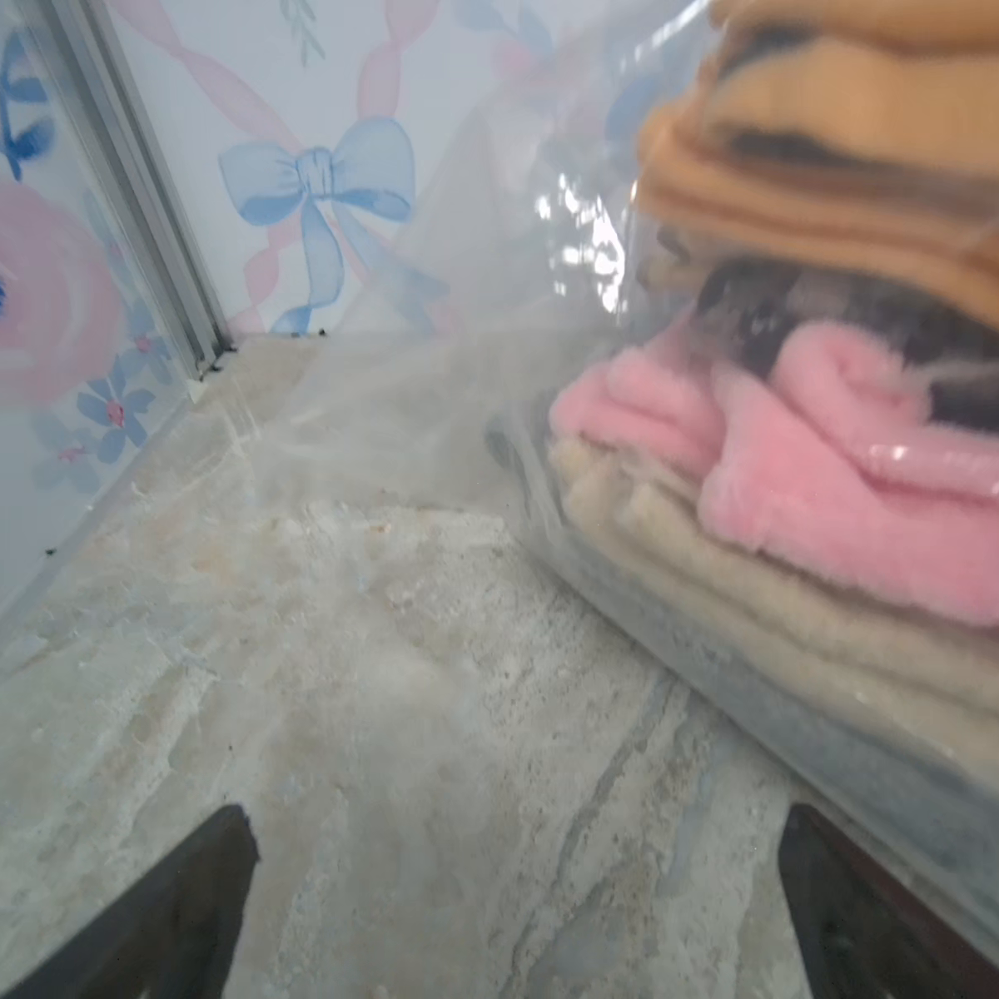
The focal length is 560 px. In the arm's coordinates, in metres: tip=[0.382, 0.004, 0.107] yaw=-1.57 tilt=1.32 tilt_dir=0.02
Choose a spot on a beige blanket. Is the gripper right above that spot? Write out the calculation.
Beige blanket: at (812, 639)
Spot straight below the gripper: (535, 965)
Gap right in the image: about 0.071 m
Gap up in the image: about 0.046 m
Image right, in the arm's axes = (cos(yaw), sin(yaw)) = (cos(-1.57), sin(-1.57)) = (0.001, -1.000)
Image up, in the arm's axes = (-sin(yaw), cos(yaw)) = (1.000, 0.001)
Move = gap right * image right + gap up * image up = 0.071 * (0.001, -1.000) + 0.046 * (1.000, 0.001) = (0.046, -0.071) m
New position = tip + move = (0.382, 0.004) + (0.046, -0.071) = (0.428, -0.067) m
Length of the move = sqrt(0.046^2 + (-0.071)^2) = 0.085 m
Lined up (within 0.02 m)? 0.085 >= 0.02, so no
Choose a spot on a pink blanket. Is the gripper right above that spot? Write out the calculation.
Pink blanket: at (985, 534)
Spot straight below the gripper: (535, 965)
Gap right in the image: about 0.099 m
Gap up in the image: about 0.047 m
Image right, in the arm's axes = (cos(yaw), sin(yaw)) = (cos(-1.57), sin(-1.57)) = (0.001, -1.000)
Image up, in the arm's axes = (-sin(yaw), cos(yaw)) = (1.000, 0.001)
Move = gap right * image right + gap up * image up = 0.099 * (0.001, -1.000) + 0.047 * (1.000, 0.001) = (0.047, -0.099) m
New position = tip + move = (0.382, 0.004) + (0.047, -0.099) = (0.429, -0.095) m
Length of the move = sqrt(0.047^2 + (-0.099)^2) = 0.110 m
Lined up (within 0.02 m)? 0.110 >= 0.02, so no
